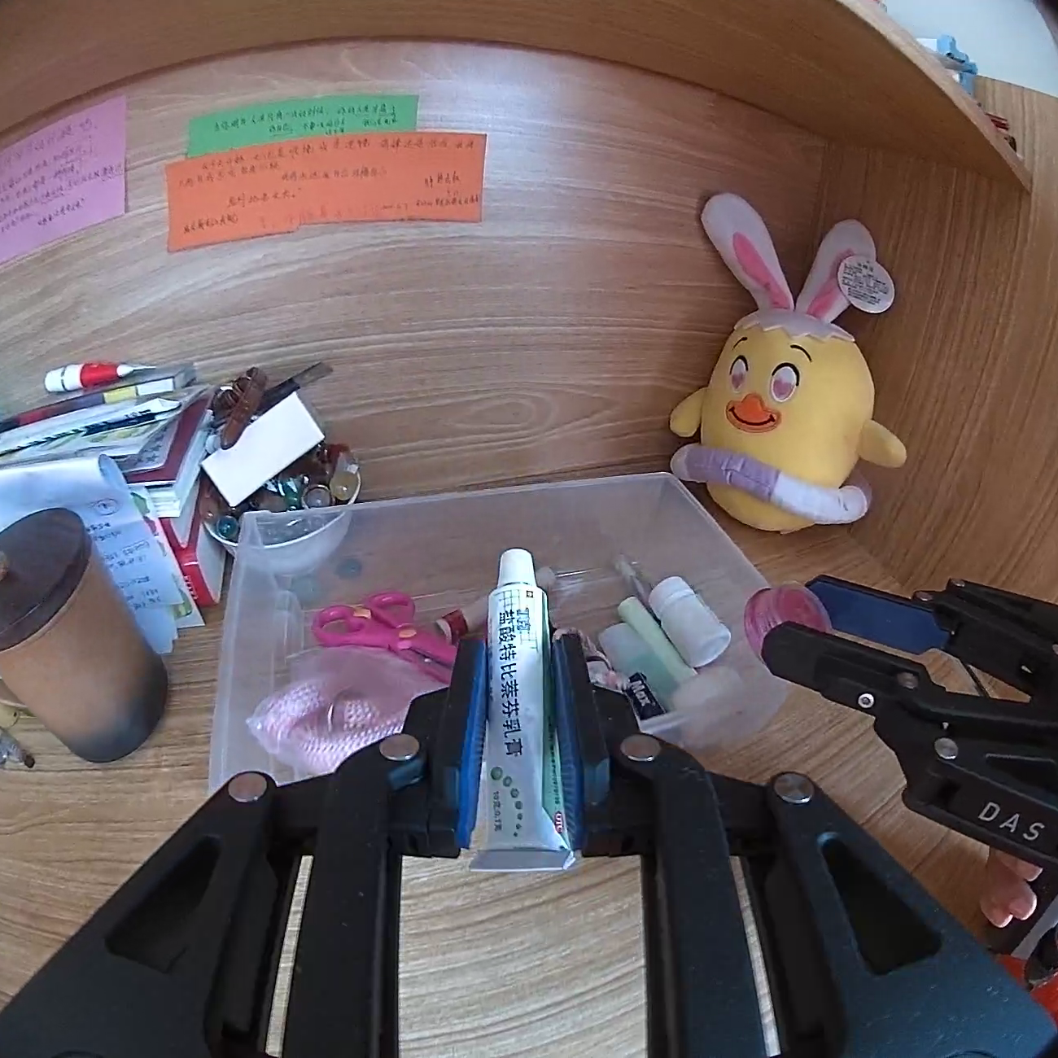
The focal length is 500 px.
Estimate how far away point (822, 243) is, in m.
0.32
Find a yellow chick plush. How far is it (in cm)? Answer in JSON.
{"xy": [782, 420], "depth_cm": 32.0}
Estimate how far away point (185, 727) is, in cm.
21.2
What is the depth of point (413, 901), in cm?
16.6
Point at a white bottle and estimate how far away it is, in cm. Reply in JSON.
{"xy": [692, 626], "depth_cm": 25.3}
